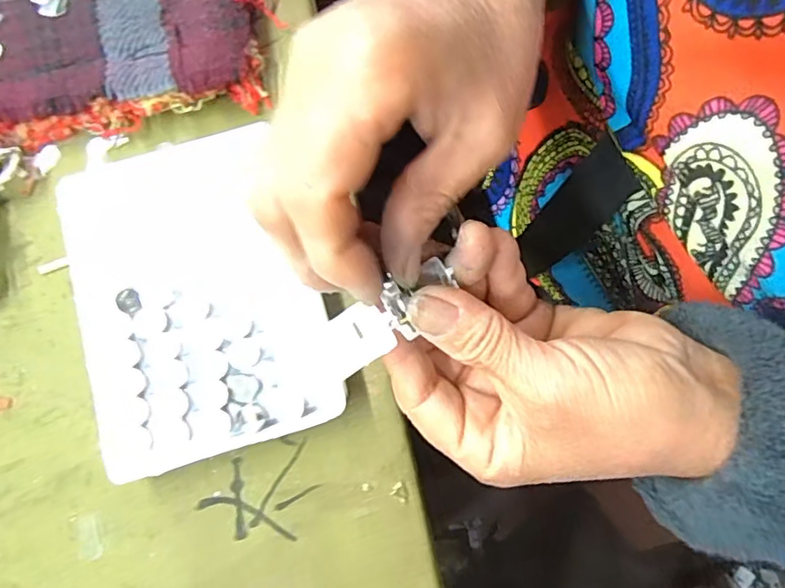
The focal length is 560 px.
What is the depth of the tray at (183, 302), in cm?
23.4
